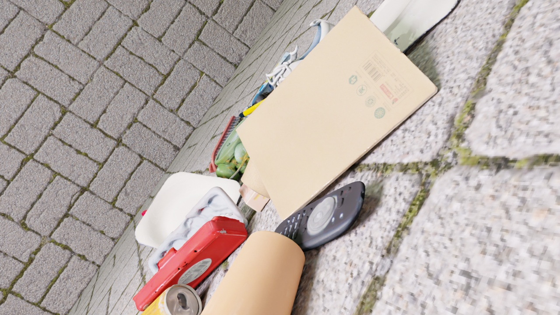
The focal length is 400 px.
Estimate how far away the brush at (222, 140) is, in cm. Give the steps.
Edges: (237, 116), (209, 171)
Physical size across the line of sight ≈ 14.4 cm
Apparent size = √((237 - 209)² + (171 - 116)²) = 62 px
Distance from the camera = focal length · physical size / apparent size = 400 · 14.4 / 62 = 92.9 cm
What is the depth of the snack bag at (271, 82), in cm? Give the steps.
Edges: (296, 54), (239, 114)
Physical size across the line of sight ≈ 20.2 cm
Apparent size = √((296 - 239)² + (114 - 54)²) = 83 px
Distance from the camera = focal length · physical size / apparent size = 400 · 20.2 / 83 = 97.3 cm
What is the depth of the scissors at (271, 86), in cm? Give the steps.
Edges: (285, 68), (251, 104)
Physical size across the line of sight ≈ 11.1 cm
Apparent size = √((285 - 251)² + (104 - 68)²) = 50 px
Distance from the camera = focal length · physical size / apparent size = 400 · 11.1 / 50 = 88.8 cm
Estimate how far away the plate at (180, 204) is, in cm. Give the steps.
Edges: (135, 239), (236, 181)
Physical size across the line of sight ≈ 20.8 cm
Apparent size = √((236 - 135)² + (239 - 181)²) = 116 px
Distance from the camera = focal length · physical size / apparent size = 400 · 20.8 / 116 = 71.7 cm
